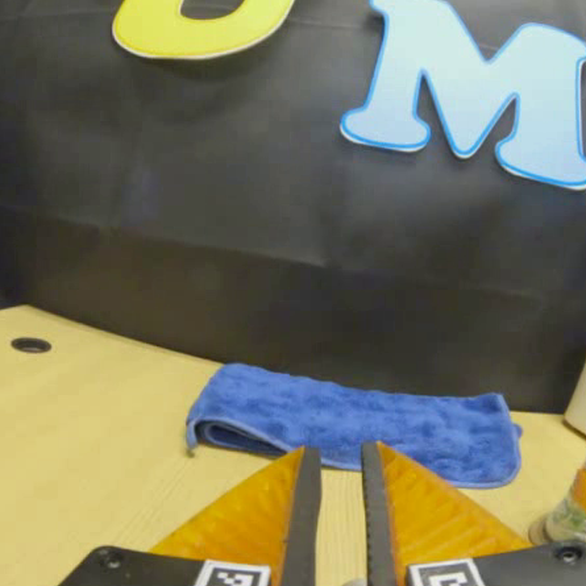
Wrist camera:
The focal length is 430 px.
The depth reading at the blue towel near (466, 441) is 40.9 cm.
